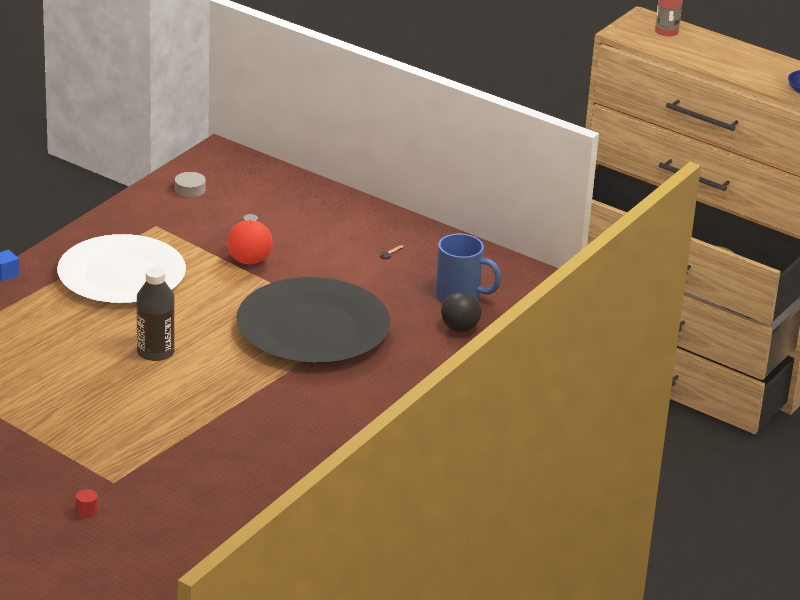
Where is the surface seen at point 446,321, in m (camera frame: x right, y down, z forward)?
(0.074, 0.034, 3.953)

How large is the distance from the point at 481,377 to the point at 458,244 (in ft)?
1.95

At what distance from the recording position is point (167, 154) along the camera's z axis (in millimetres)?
6119

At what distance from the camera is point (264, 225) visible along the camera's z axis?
4107 mm

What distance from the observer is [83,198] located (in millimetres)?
6099

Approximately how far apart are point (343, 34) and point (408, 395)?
3662 millimetres

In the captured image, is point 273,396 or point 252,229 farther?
point 252,229

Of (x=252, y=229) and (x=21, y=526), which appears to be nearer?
(x=21, y=526)

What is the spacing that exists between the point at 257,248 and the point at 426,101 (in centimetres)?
38.2

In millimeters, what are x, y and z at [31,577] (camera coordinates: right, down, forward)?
(-507, 382, 3415)

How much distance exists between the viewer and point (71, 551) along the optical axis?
3466mm

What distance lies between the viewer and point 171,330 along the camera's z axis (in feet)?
12.64

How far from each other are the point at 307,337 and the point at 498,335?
524 mm

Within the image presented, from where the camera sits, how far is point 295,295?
4023 mm

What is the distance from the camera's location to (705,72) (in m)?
5.22

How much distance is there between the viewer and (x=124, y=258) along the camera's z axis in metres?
4.10

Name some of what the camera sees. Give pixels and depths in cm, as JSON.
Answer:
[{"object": "mug", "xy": [462, 267], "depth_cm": 399.5}, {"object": "plate", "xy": [117, 266], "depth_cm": 408.1}]

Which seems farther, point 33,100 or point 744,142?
point 33,100
